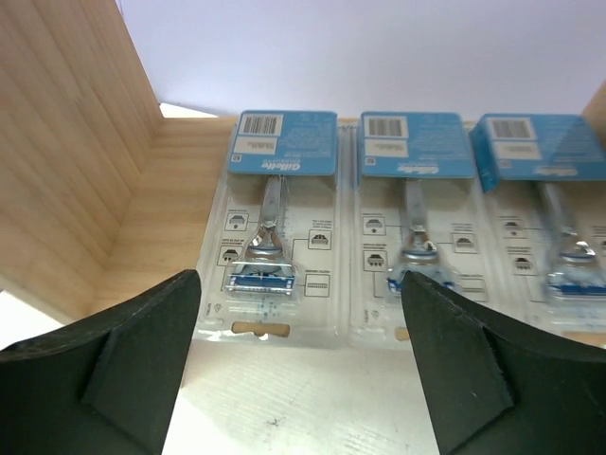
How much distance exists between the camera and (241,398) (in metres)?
0.405

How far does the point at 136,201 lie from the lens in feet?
0.941

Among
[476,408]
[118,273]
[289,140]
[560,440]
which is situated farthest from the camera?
[289,140]

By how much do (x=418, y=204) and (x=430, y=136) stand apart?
65mm

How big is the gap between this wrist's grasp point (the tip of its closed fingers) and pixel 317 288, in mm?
97

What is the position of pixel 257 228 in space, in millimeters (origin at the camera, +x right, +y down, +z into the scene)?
(-30, 2, 254)

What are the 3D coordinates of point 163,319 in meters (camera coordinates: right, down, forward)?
(-0.042, 0.028, 0.112)

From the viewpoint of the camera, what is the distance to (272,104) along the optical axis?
596 millimetres

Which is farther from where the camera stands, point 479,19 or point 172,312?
point 479,19

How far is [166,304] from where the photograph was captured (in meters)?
0.114

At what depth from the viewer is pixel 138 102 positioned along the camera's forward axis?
29.8 cm

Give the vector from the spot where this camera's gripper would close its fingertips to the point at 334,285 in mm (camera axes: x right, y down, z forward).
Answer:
(25, 20, 94)

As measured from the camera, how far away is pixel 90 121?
23.8 cm

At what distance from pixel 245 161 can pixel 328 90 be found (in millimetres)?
307

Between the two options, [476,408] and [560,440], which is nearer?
[560,440]

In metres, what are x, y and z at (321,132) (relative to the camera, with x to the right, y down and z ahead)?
(0.016, -0.073, 0.291)

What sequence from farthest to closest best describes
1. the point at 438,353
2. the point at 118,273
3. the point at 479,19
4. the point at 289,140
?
1. the point at 479,19
2. the point at 289,140
3. the point at 118,273
4. the point at 438,353

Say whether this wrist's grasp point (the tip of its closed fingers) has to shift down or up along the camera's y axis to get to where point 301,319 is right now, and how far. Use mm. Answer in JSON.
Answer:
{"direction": "down", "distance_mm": 39}

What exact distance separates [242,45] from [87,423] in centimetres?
54.0

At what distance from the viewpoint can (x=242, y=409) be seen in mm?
400

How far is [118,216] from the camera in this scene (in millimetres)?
272

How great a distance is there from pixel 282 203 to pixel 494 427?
213mm

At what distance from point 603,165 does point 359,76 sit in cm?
31.3

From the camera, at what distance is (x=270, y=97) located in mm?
584

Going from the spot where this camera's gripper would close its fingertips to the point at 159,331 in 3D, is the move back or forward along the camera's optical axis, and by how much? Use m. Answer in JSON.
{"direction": "back", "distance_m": 0.040}

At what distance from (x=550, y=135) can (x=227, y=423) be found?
1.324ft
